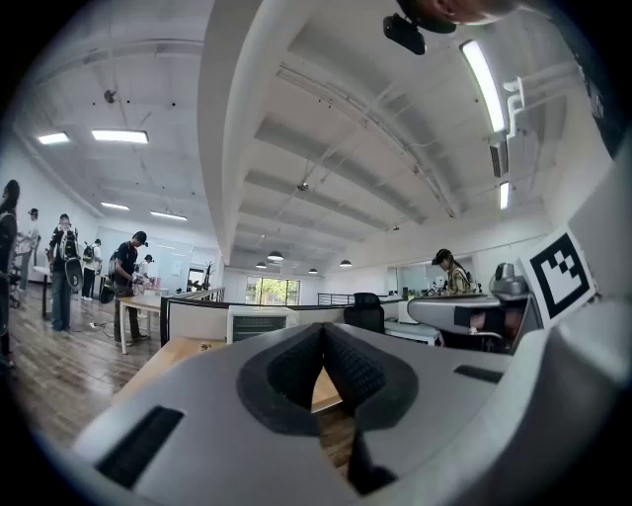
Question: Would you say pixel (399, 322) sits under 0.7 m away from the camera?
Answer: No.

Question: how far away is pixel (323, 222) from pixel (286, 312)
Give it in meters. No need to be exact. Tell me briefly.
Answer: Roughly 4.6 m.

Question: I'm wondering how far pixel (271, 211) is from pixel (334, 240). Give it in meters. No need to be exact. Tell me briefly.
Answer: Estimated: 3.0 m.

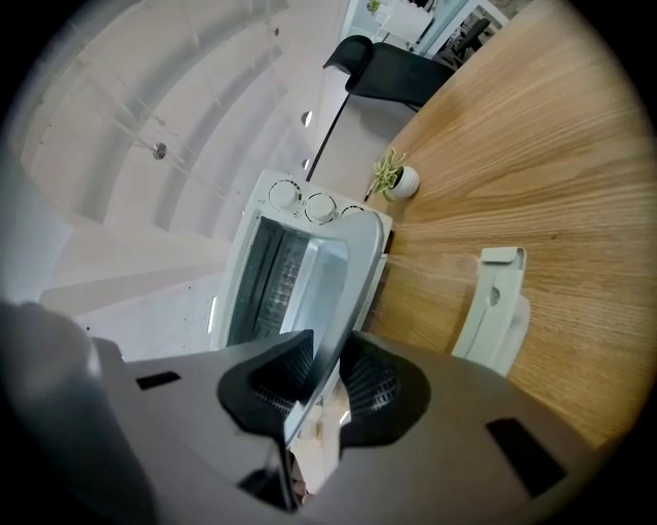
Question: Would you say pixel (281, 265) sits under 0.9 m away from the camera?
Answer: Yes.

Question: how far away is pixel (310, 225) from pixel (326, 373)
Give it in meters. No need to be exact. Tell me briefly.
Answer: Roughly 0.2 m.

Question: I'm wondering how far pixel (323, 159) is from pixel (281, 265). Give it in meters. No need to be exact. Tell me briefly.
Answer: Estimated: 0.5 m.

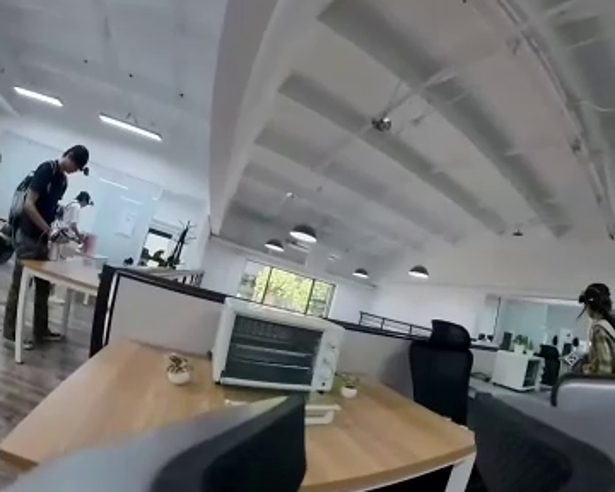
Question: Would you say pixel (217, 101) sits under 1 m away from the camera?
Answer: No.

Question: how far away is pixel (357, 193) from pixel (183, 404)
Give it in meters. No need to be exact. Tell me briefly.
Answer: Roughly 4.8 m.

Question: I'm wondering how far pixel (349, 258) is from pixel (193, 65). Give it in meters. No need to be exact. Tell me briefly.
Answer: Estimated: 4.9 m.

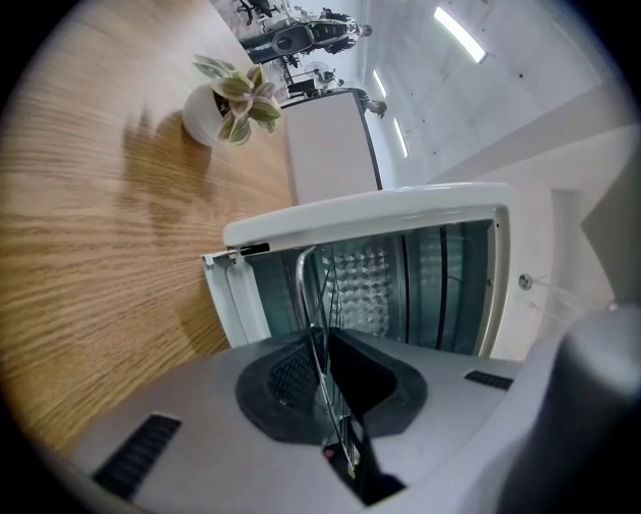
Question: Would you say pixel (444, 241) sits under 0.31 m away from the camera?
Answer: Yes.

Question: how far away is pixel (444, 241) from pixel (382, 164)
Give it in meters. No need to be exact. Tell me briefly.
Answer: Roughly 4.8 m.

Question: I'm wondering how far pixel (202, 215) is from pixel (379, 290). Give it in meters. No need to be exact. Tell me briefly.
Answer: Estimated: 0.4 m.

